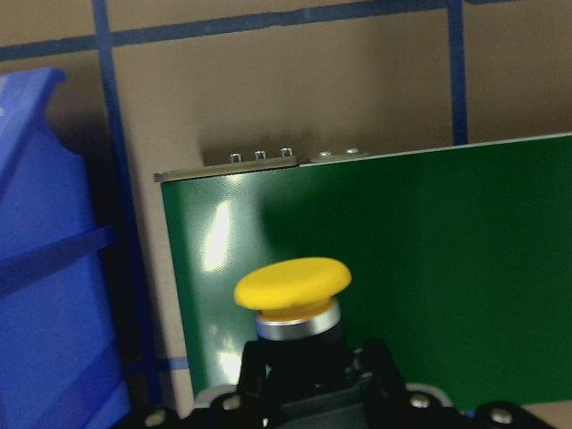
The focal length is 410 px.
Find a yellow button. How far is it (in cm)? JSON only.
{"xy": [295, 288], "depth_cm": 13.9}
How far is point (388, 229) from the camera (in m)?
0.23
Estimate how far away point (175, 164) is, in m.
0.29
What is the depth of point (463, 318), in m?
0.23
